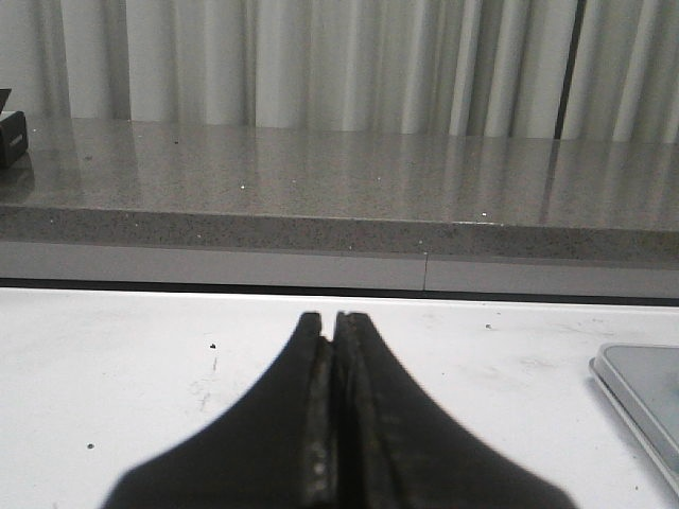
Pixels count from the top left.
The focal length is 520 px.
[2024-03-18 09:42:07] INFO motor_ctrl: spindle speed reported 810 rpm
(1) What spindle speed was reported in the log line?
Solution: 810 rpm
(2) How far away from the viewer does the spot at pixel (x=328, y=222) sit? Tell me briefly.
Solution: 569 millimetres from the camera.
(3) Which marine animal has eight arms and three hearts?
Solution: The octopus has eight arms and three hearts.
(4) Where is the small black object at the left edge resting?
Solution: It is resting on the grey-brown ledge at the back.
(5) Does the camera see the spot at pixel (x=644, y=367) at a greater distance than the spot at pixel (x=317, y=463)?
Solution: yes
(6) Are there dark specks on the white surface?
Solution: Yes, there are several dark specks on it.
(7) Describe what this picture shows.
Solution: A dark two-fingered gripper points over a white, speckled surface, with a grey ledge and a pale pleated backdrop behind it and a grey object at the right edge.
